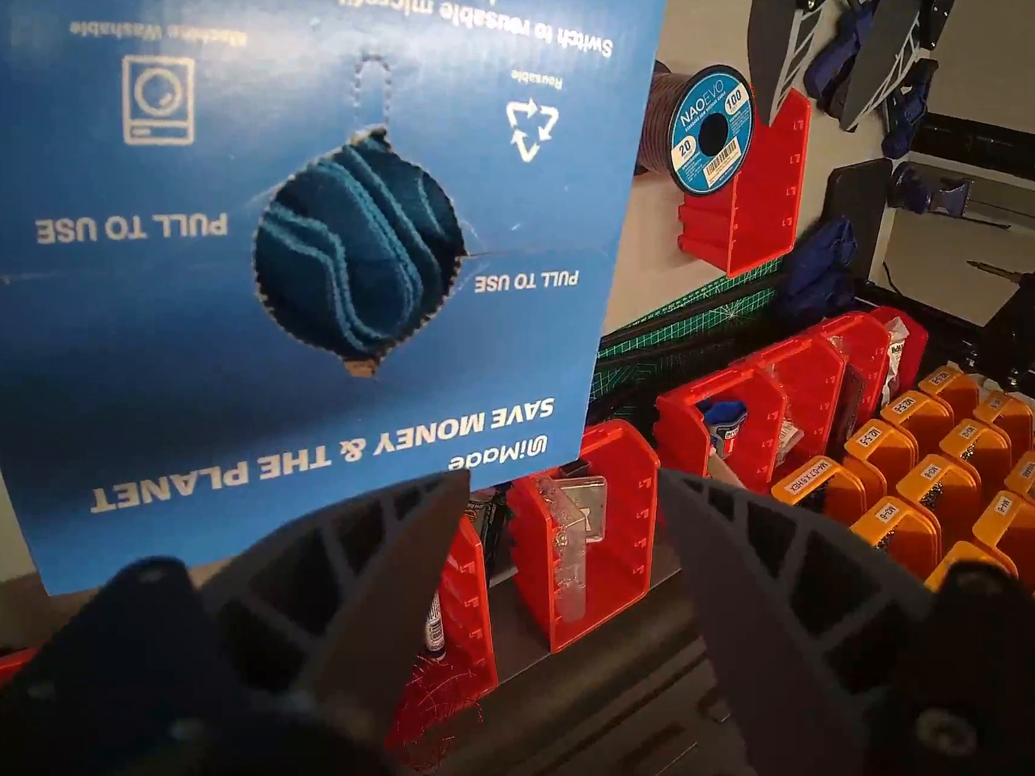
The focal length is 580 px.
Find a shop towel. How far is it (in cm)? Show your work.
Location: (359, 262)
Opposite edges: (279, 325), (432, 177)
Span in pixels = sqrt((432 - 279)**2 + (325 - 177)**2) = 213 px
Actual span ~ 5.5 cm
Depth = focal length * actual span / span in pixels = 580 * 5.5 / 213 = 15.0 cm
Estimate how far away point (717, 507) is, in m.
0.10
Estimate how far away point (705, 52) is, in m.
0.51
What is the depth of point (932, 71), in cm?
65.9
